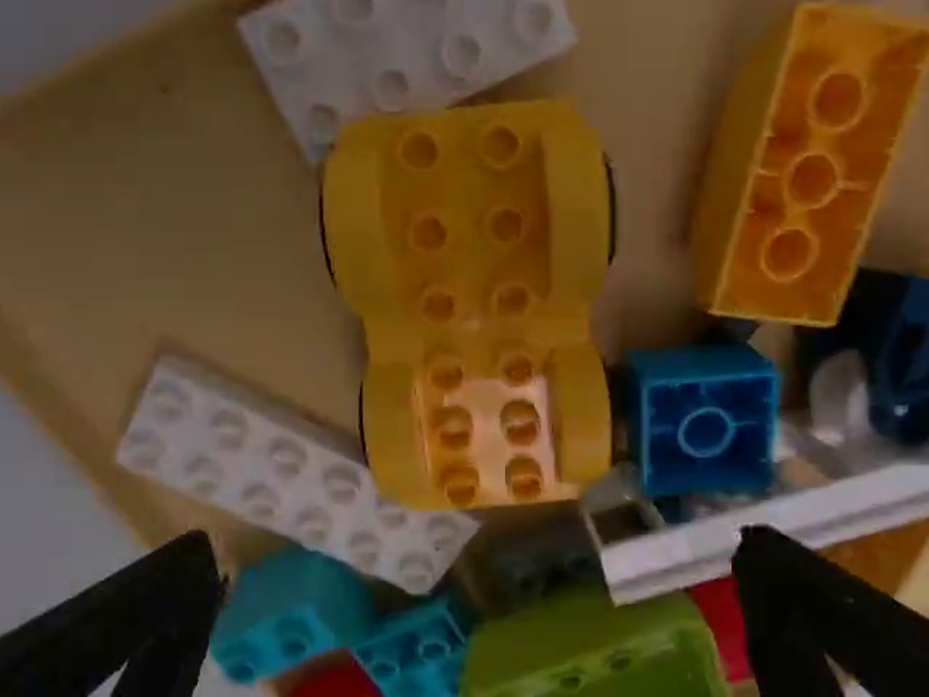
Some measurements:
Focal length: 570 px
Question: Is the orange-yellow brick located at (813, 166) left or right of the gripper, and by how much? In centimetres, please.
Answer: right by 8 cm

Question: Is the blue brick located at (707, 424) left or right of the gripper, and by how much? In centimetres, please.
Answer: right by 6 cm

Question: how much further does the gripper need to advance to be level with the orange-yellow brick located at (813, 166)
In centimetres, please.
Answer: 6 cm

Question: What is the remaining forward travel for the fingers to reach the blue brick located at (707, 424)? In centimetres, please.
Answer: 5 cm

